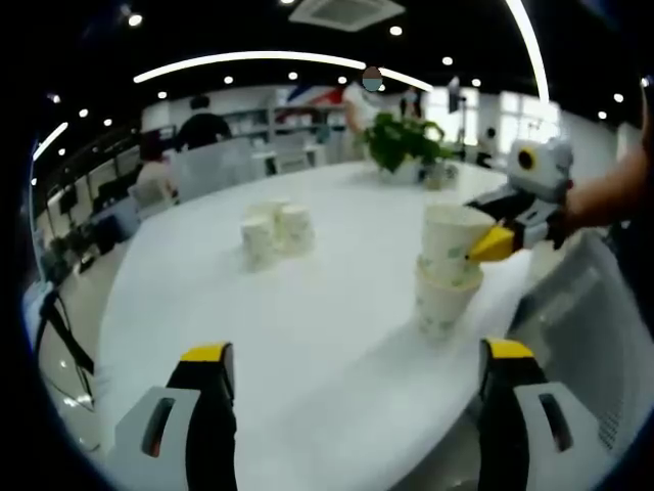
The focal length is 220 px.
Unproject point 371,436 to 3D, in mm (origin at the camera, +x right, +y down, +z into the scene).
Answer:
(20, 162, 139)

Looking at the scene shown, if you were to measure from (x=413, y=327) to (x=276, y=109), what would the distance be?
5.642 metres

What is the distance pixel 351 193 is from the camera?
29.34 inches

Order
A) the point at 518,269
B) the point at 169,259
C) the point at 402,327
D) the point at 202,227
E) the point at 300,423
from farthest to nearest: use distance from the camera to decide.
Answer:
the point at 202,227, the point at 169,259, the point at 518,269, the point at 402,327, the point at 300,423

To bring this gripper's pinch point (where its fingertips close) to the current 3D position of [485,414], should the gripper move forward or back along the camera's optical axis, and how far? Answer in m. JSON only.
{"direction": "back", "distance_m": 0.075}

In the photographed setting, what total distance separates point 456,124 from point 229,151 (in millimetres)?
5576

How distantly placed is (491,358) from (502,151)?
575.0cm

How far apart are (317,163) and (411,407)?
3187 mm

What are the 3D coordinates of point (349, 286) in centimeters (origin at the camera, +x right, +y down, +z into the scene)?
(0.3, 5.3, 32.2)

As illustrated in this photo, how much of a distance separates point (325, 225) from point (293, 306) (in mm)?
264

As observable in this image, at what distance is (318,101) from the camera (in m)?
4.813

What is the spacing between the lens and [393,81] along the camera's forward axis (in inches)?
199.55

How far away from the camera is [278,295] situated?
307 millimetres

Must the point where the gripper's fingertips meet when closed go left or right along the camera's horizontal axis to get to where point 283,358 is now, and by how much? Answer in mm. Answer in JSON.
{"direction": "left", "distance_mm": 69}

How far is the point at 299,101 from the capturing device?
14.897 feet

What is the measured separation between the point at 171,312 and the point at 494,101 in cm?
618.6

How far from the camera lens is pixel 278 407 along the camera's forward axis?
0.532 ft

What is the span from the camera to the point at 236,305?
0.935ft

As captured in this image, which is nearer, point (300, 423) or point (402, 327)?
point (300, 423)

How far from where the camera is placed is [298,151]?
2.819 meters

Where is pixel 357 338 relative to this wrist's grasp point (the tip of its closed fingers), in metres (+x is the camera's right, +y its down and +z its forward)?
(0.013, 0.051, 0.116)

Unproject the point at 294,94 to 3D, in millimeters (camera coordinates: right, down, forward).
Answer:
(-1364, -3994, 4396)

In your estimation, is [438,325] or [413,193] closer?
[438,325]

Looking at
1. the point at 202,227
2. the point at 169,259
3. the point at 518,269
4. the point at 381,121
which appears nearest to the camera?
the point at 518,269

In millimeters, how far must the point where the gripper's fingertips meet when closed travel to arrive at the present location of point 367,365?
112

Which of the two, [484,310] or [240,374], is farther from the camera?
[484,310]

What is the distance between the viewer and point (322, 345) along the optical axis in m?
0.233
